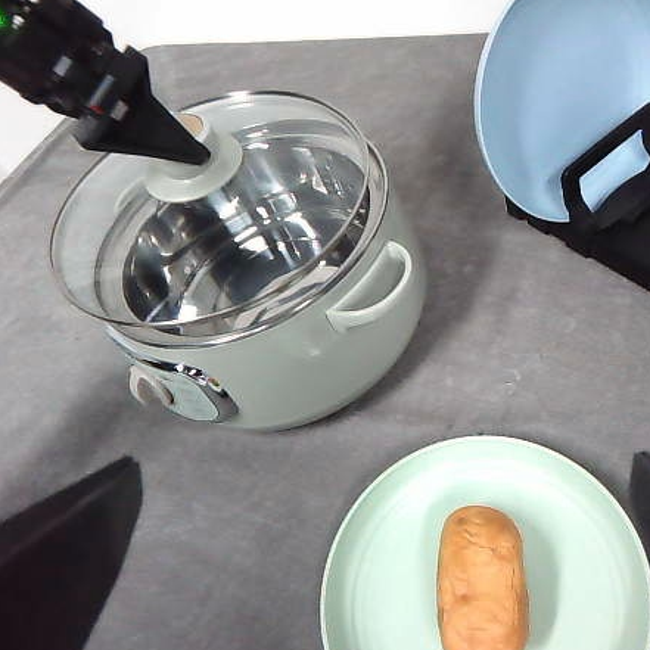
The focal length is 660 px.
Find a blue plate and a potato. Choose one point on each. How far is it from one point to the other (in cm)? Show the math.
Blue plate: pixel (577, 53), depth ≈ 54.1 cm
Potato: pixel (482, 582), depth ≈ 37.3 cm
Gap in the image plane ≈ 37.5 cm
Depth gap = 54.1 - 37.3 = 16.8 cm
Straight-line distance = sqrt(gap in the image plane^2 + depth gap^2) = sqrt(37.5^2 + 16.8^2) = 41.1 cm
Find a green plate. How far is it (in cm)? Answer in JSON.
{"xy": [590, 587], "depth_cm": 40.1}
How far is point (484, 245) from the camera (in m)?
0.60
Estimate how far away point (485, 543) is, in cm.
38.7
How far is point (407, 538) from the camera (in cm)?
45.0
